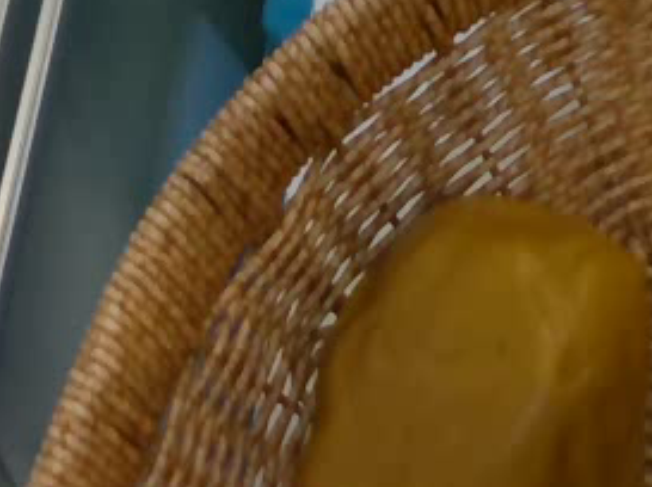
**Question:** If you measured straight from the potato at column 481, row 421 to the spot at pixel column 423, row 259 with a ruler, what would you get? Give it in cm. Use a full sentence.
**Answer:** distance from the potato at column 481, row 421 to the spot at pixel column 423, row 259 is roughly 3.6 cm

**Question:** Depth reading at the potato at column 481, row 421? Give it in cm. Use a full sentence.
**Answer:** The range from the camera to the potato at column 481, row 421 is 24.9 cm.

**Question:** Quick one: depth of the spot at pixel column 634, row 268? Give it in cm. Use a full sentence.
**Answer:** The z-distance from the camera to the spot at pixel column 634, row 268 is 26.6 cm.

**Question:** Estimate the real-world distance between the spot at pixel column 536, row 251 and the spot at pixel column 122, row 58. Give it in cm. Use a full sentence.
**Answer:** The actual distance between the spot at pixel column 536, row 251 and the spot at pixel column 122, row 58 is close to 38.8 cm.

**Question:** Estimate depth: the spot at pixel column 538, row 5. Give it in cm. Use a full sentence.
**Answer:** The distance from the camera to the spot at pixel column 538, row 5 is 28.7 cm.

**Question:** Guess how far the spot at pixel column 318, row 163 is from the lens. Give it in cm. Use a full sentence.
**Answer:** In this image, the depth of the spot at pixel column 318, row 163 is roughly 28.8 cm.

